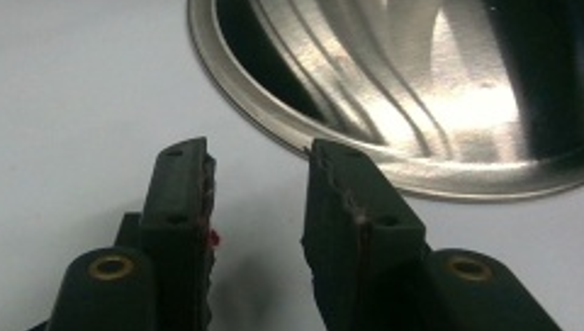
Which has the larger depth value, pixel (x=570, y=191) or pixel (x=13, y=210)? pixel (x=570, y=191)
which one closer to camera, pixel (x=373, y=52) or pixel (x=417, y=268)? pixel (x=417, y=268)
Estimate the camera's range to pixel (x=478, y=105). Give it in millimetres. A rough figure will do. 155 millimeters
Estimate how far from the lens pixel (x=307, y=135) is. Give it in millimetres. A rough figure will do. 141 millimeters
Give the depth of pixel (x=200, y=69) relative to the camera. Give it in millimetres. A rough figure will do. 154 millimeters
